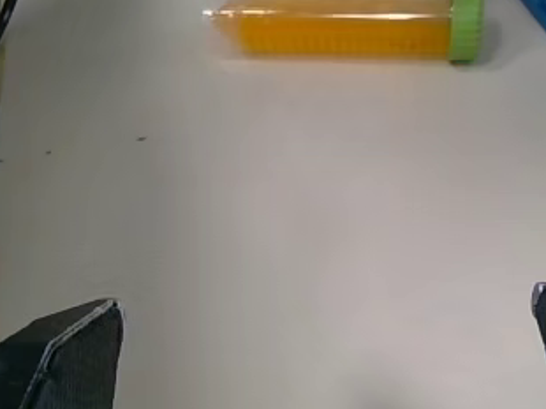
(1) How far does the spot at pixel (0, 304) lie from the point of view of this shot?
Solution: Its depth is about 0.231 m.
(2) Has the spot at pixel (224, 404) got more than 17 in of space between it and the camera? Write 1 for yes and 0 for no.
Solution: 0
